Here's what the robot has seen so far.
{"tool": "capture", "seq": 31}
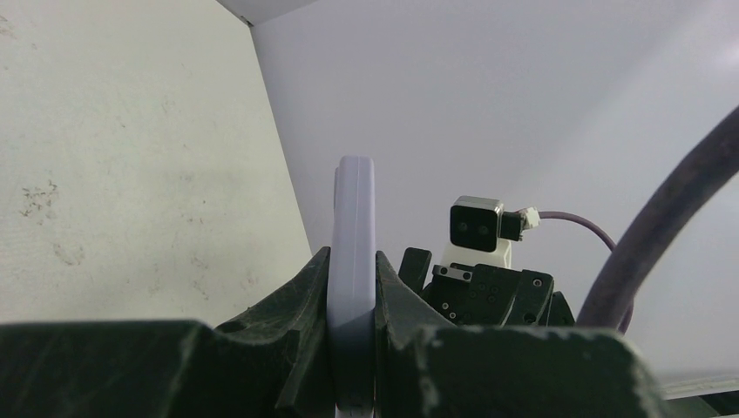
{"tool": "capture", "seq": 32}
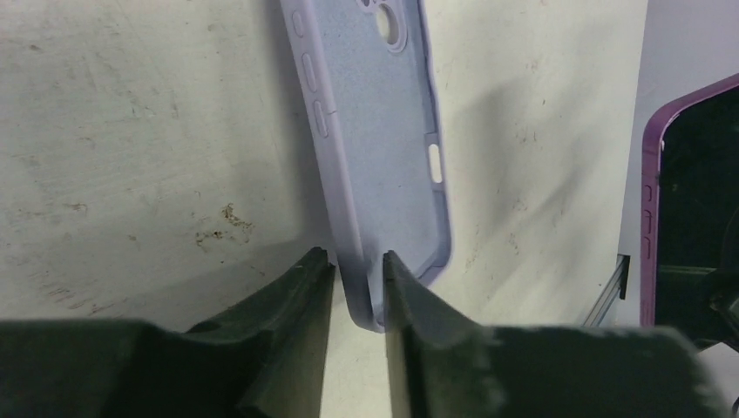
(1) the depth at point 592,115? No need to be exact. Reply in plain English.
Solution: I'd say 40cm.
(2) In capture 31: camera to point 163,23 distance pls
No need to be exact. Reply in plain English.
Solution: Looks like 50cm.
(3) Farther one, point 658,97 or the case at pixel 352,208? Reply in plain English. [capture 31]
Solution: Probably point 658,97.
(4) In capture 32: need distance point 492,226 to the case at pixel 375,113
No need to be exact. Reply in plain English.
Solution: It comes to 16cm.
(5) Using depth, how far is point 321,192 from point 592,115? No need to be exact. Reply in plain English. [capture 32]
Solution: About 36cm, straight-line.
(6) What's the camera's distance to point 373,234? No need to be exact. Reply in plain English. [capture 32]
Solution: Depth: 16cm.
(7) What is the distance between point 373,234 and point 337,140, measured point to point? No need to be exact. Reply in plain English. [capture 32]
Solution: They're about 5cm apart.
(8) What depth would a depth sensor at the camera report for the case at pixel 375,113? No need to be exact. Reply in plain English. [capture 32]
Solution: The depth is 15cm.
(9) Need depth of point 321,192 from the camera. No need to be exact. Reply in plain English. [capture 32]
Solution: 16cm from the camera.
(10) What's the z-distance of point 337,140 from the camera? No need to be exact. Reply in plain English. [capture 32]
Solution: Estimated at 13cm.
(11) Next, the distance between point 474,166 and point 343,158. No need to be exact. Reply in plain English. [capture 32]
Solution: Approximately 14cm.
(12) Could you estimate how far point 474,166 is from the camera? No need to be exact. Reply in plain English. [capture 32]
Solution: It's 24cm away.
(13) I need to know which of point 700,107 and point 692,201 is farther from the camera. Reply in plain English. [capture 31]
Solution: It's point 700,107.
